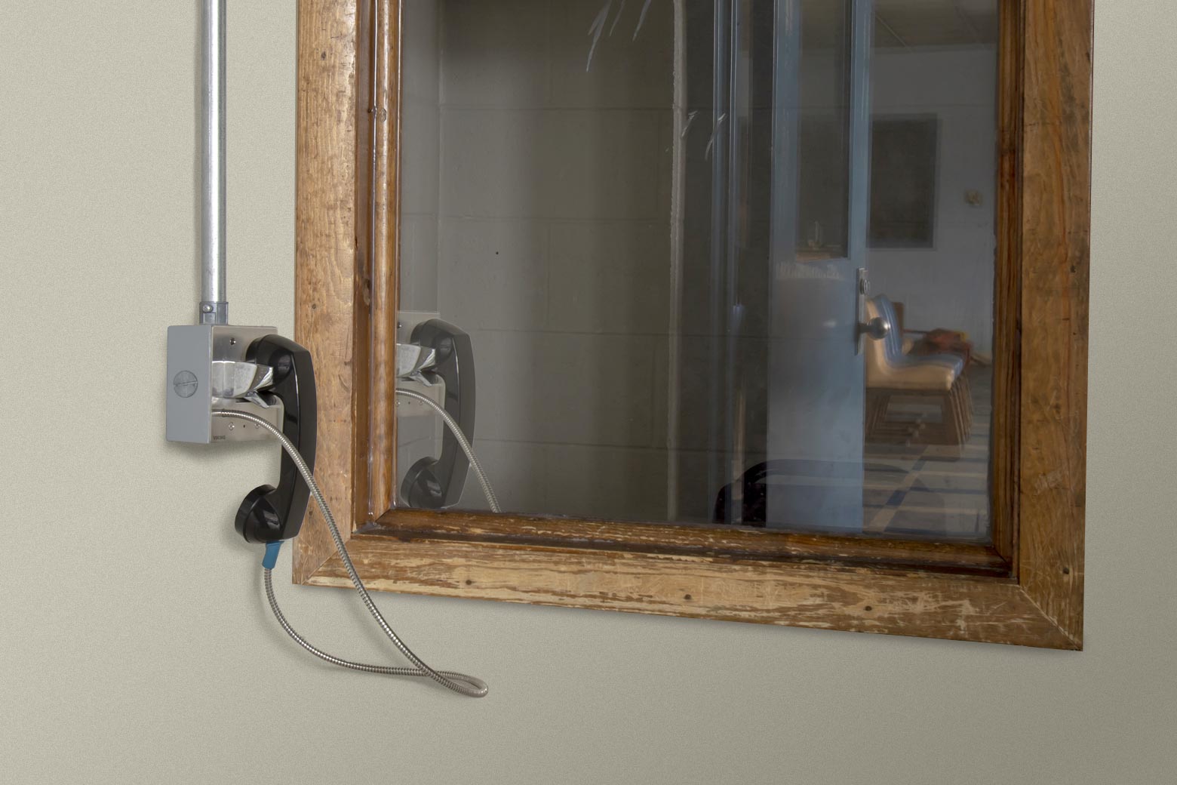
How much distance separates the camera from the coiled metal cord loop in feet? Roughly is fine. Use a full sentence. -> The estimated depth of the coiled metal cord loop from the camera is 5ft.
Check: the wall receptacle box at x=199, y=385 nearer than 2.3ft to camera? Yes or no? -> no
In this picture, how far from the camera is the black telephone handset at x=296, y=427 in feet? Roughly is fine. Use a full sentence. -> From the lens, the black telephone handset at x=296, y=427 is about 5ft away.
What's the distance from my viewpoint to the point at x=618, y=192 in feet? Roughly is fine. Use a full sentence. -> The camera is separated from the point at x=618, y=192 by 5ft.
i need the depth for the point at x=971, y=674
Use feet. Roughly is fine. Use a full sentence. -> Relative to the camera, the point at x=971, y=674 sits at a depth of 5ft.
